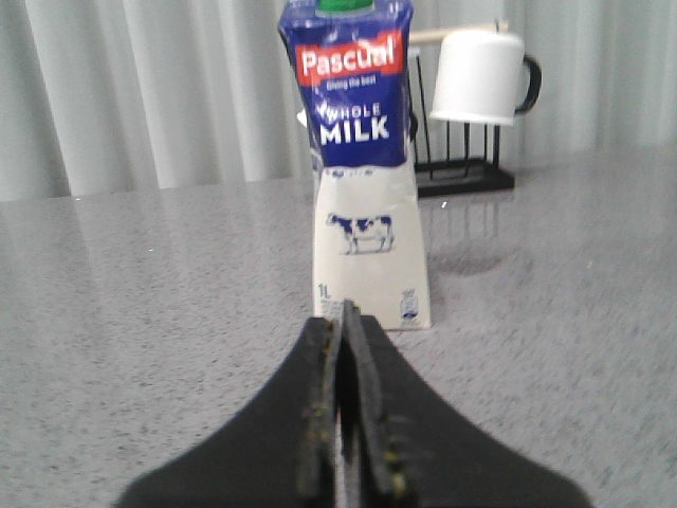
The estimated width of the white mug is 9.0 centimetres.
